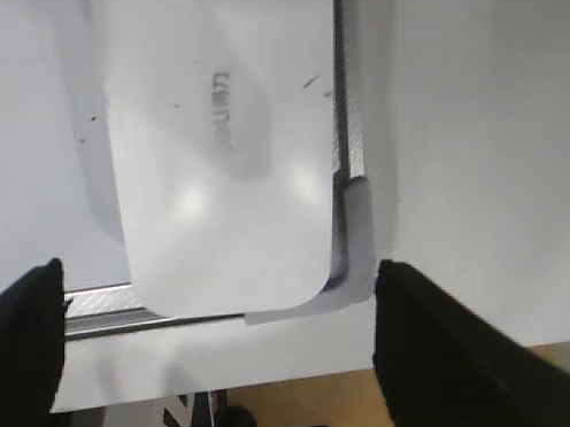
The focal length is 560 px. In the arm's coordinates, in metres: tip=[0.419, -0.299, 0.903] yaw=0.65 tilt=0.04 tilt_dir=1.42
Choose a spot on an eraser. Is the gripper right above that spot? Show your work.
Eraser: at (221, 124)
Spot straight below the gripper: (210, 217)
Gap right in the image ≈ 0.003 m
Gap up in the image ≈ 0.027 m
Image right, in the arm's axes = (cos(yaw), sin(yaw)) = (cos(0.65), sin(0.65)) = (0.796, 0.605)
Image up, in the arm's axes = (-sin(yaw), cos(yaw)) = (-0.605, 0.796)
Move = gap right × image right + gap up × image up = 0.003 × (0.796, 0.605) + 0.027 × (-0.605, 0.796) = (-0.014, 0.023) m
Target = tip + move = (0.419, -0.299) + (-0.014, 0.023) = (0.405, -0.276) m
Length of the move = √((-0.014)² + 0.023²) = 0.027 m
Lined up (within 0.02 m)? 0.027 ≥ 0.02, so no
